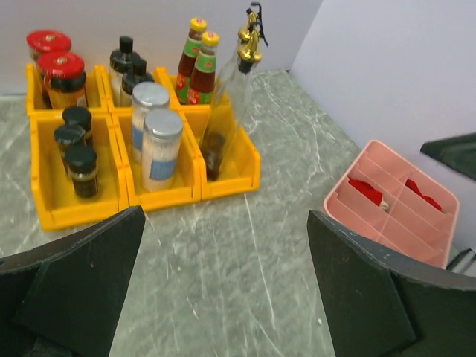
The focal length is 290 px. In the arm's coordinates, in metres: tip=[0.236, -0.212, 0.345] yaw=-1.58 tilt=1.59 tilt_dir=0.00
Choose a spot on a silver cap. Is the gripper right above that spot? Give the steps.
Silver cap: pixel (149, 94)
Going straight down, the gripper lands at: (159, 344)
Offset right in the picture: about -0.090 m
Offset up in the picture: about 0.310 m
Picture right, in the arm's axes = (cos(yaw), sin(yaw)) = (cos(-1.58), sin(-1.58)) = (-0.009, -1.000)
Picture up, in the arm's axes = (-sin(yaw), cos(yaw)) = (1.000, -0.009)
Move = offset right * picture right + offset up * picture up = -0.090 * (-0.009, -1.000) + 0.310 * (1.000, -0.009) = (0.311, 0.087) m
Target = tip + move = (0.236, -0.212) + (0.311, 0.087) = (0.547, -0.125) m
Distance to move = sqrt(0.311^2 + 0.087^2) = 0.323 m
Lined up (within 0.02 m)? 0.323 >= 0.02, so no
